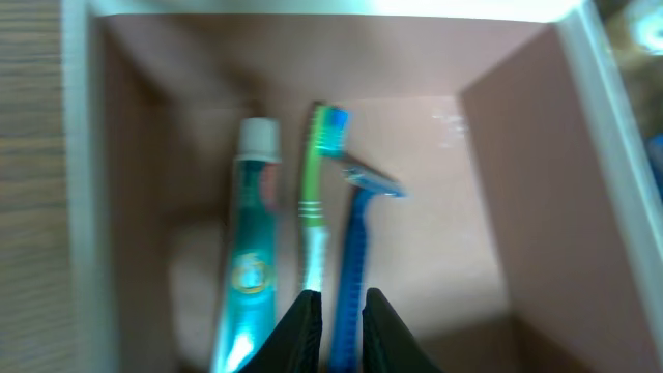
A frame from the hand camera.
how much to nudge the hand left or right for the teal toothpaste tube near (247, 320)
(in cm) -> Left 3.9 centimeters
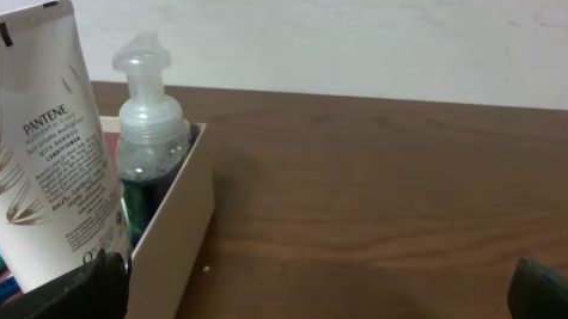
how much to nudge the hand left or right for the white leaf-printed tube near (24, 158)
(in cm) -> Left 11.3 centimeters
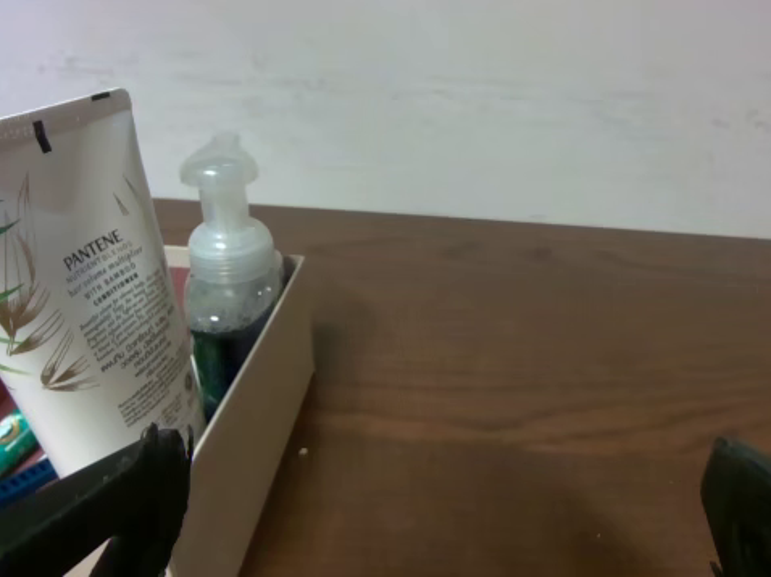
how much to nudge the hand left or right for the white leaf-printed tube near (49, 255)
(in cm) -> Left 11.1 centimeters
